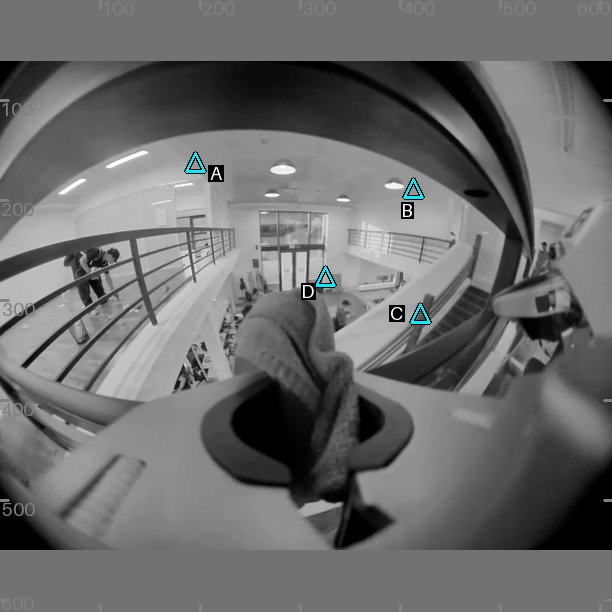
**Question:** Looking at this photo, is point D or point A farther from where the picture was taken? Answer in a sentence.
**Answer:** As for point D and point A, the farther away is point D.

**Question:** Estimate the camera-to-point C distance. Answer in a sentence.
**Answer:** Along the camera's viewing axis, point C is 2.65 m out.

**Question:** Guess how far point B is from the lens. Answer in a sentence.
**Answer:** The camera is separated from point B by 3.76 m.

